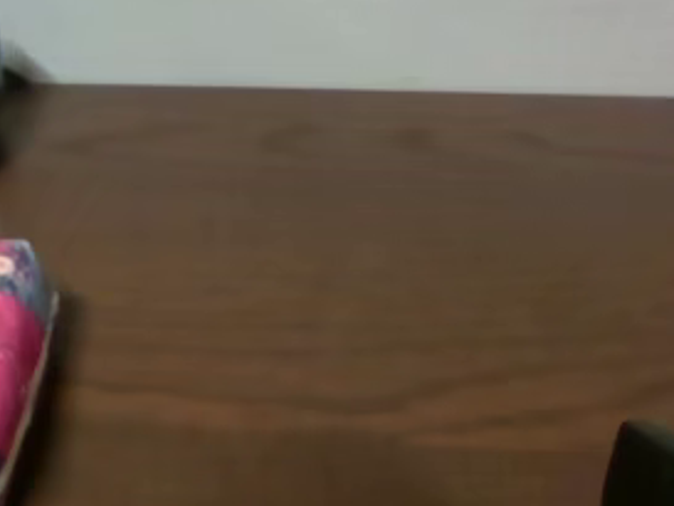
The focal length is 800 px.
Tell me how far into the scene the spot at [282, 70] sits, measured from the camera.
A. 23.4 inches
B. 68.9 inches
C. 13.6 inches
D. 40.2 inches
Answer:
A.
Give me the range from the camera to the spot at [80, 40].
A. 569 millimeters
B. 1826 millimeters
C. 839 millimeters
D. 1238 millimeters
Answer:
A.
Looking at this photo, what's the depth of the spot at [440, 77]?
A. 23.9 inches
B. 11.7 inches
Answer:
A.
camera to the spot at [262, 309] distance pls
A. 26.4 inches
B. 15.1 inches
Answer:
B.
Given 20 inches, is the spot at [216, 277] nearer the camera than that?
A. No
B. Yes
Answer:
B.
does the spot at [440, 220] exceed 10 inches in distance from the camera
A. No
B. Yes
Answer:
B.
